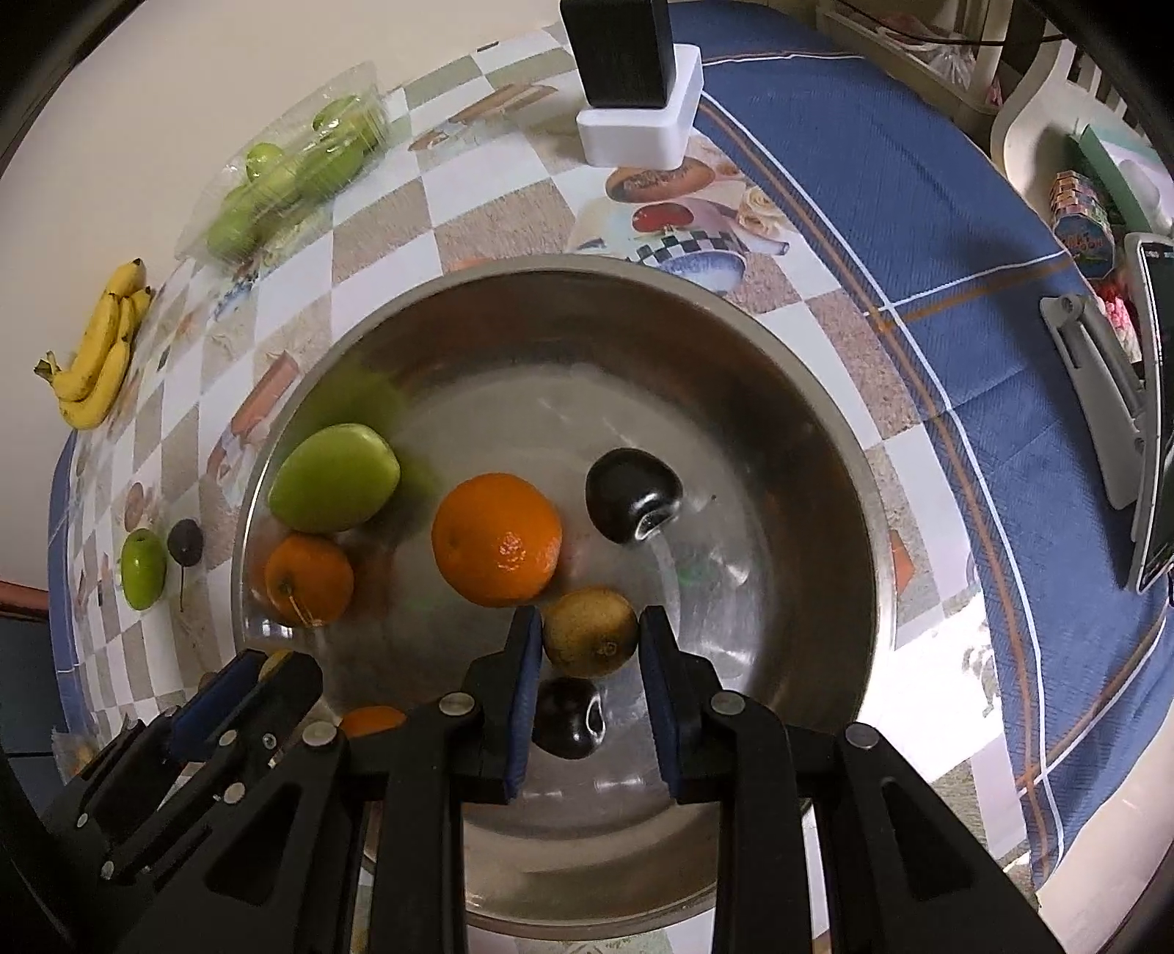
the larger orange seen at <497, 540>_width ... 1.5 inches.
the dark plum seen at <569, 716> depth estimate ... 4.7 inches.
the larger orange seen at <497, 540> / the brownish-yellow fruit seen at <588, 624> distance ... 1.3 inches.
